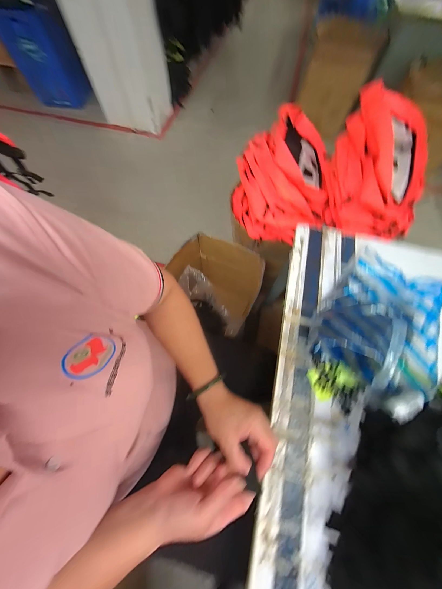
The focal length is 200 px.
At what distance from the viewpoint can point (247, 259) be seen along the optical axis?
3.639 feet

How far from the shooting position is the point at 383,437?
1.045ft

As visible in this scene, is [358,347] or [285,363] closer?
[358,347]

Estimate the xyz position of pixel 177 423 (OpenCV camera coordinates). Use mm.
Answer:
(-96, 289, 447)

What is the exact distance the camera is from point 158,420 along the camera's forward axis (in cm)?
33.8

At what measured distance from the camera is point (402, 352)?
39.3 cm

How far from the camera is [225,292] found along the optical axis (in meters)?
1.271

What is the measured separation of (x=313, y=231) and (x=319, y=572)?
70.4 centimetres

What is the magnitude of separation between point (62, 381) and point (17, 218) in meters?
0.129

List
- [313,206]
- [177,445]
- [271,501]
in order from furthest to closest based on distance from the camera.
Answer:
[313,206] → [177,445] → [271,501]

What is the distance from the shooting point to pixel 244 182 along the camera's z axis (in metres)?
0.811

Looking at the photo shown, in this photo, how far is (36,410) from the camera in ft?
0.486

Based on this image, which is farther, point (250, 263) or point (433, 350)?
point (250, 263)

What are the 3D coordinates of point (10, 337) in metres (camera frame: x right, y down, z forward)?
(-0.138, 0.028, 0.131)

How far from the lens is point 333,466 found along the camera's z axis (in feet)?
1.217

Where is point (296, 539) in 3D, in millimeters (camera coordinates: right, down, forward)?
(125, 406, 330)

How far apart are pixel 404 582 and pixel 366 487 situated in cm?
8.4

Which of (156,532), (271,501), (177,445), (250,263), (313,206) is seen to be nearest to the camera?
(156,532)

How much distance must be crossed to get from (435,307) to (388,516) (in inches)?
14.22

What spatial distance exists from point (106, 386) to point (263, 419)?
207mm

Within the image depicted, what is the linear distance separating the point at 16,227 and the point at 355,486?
53.3cm

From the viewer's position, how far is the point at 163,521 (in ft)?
0.766

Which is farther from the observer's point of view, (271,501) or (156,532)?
(271,501)
